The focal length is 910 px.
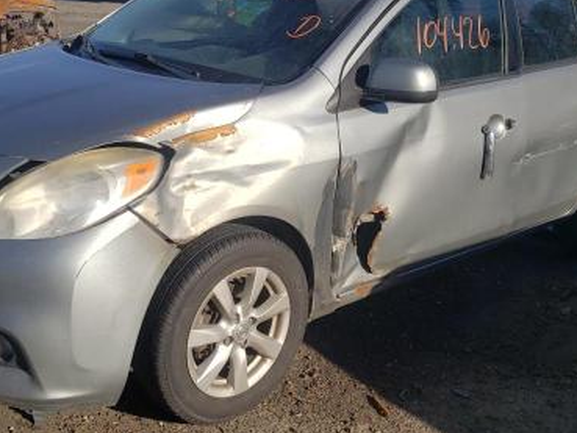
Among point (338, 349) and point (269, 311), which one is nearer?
point (269, 311)

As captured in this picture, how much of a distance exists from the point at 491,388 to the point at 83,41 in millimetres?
2393

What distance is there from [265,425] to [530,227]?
1.96 meters

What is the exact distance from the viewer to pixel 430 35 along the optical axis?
12.9ft

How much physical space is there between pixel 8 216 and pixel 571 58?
10.3ft

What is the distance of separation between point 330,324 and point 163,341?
141 centimetres

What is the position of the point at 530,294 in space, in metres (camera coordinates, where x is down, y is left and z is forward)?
(0.40, -1.25, 4.77)

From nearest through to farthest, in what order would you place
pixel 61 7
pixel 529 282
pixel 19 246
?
pixel 19 246
pixel 529 282
pixel 61 7

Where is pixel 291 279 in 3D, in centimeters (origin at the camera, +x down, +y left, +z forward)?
(23, -1, 333)

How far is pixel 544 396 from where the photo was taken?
12.2 feet

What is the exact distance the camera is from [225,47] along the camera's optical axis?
3788mm

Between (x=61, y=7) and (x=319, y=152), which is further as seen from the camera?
(x=61, y=7)

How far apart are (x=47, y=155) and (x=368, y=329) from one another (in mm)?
1884

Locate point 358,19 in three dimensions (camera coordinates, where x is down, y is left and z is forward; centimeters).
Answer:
(-80, -28, 367)

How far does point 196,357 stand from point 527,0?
2.55 meters

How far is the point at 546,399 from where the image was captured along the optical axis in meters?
3.70

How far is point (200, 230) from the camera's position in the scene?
3.01 m

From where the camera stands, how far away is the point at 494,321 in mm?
4411

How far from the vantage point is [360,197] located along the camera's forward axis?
3543 millimetres

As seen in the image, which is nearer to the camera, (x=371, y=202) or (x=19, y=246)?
(x=19, y=246)

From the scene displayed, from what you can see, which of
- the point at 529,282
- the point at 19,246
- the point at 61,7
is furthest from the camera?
the point at 61,7

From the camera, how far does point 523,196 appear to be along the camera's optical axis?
4.40m

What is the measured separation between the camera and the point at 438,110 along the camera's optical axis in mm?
3830
